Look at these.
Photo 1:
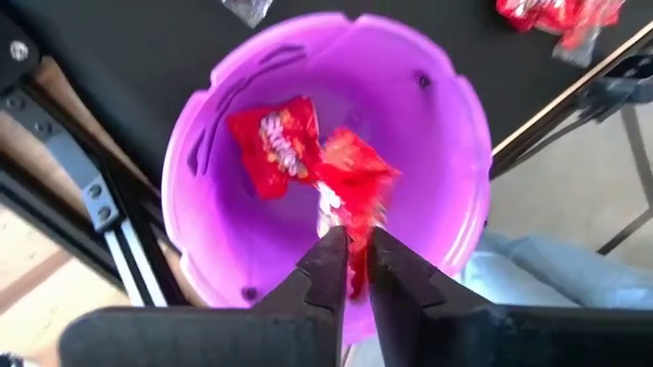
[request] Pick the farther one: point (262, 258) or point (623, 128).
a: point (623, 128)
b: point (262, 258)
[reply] a
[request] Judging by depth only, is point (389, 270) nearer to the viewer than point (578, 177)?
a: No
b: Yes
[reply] b
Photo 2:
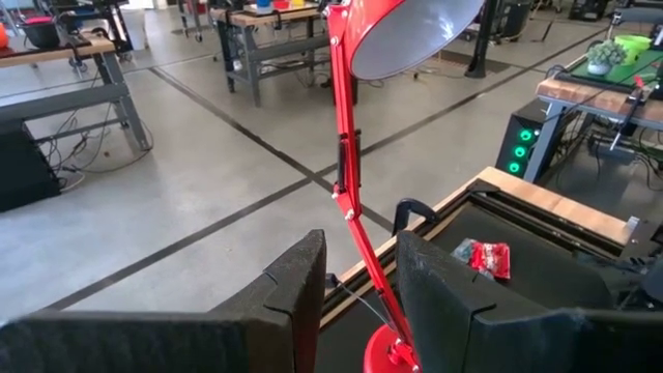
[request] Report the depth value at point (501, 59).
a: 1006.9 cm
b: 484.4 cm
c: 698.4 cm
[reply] b
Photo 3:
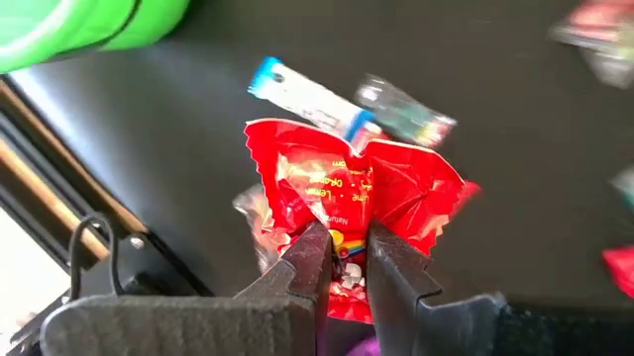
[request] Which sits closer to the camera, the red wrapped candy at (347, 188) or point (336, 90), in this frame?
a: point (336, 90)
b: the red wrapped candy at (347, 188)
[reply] b
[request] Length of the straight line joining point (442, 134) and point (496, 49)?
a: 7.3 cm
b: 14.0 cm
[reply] a
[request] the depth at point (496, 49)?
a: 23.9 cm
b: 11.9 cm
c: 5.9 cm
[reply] a
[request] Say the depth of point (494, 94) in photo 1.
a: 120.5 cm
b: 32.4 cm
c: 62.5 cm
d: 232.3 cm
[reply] b
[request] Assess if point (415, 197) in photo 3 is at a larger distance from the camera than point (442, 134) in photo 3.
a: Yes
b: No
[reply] b
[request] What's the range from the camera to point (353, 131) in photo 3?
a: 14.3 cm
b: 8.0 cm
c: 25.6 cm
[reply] c
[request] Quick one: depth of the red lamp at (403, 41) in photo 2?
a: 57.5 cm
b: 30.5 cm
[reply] b
